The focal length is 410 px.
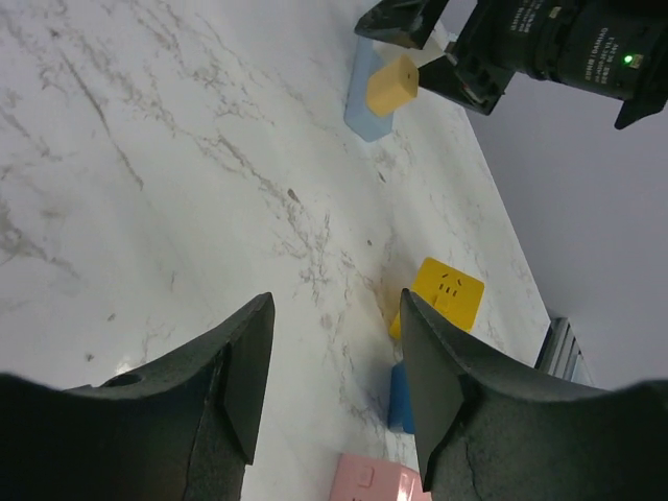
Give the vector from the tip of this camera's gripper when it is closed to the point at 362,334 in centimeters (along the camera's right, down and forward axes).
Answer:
(2.2, 5.4, 21.1)

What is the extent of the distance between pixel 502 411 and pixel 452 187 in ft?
1.675

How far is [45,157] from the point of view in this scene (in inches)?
8.53

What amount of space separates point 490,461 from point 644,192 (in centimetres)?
69.6

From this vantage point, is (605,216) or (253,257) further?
(605,216)

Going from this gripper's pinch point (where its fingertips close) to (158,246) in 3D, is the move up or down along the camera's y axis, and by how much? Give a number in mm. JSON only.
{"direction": "up", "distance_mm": 22}

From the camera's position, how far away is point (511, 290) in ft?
1.983

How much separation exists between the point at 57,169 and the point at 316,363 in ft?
0.695

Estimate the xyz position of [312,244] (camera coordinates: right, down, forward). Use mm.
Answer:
(-23, -6, 341)

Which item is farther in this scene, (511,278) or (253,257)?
(511,278)

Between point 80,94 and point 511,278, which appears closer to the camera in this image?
point 80,94

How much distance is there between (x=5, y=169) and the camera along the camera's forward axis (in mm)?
204

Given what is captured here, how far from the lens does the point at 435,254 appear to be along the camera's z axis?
47.4 cm

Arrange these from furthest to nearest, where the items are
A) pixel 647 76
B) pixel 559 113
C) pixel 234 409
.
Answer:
pixel 559 113, pixel 647 76, pixel 234 409

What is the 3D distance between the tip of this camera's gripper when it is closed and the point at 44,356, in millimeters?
155

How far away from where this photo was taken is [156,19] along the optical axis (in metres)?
0.282

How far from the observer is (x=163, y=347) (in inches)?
9.43

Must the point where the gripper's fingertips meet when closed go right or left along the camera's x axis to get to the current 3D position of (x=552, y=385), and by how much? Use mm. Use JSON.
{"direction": "right", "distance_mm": 38}

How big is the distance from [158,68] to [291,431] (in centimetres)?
26.8

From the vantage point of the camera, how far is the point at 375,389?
0.356 m

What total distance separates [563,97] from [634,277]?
31.2cm

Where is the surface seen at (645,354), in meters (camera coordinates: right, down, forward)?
(0.529, 0.177, 0.700)

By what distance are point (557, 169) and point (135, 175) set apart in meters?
0.625

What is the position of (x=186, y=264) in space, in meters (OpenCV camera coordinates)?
(-0.098, 0.008, 0.260)

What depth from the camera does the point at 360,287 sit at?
0.371 meters

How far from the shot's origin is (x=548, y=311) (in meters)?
0.764

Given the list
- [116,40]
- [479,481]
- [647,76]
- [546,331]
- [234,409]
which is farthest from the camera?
[546,331]
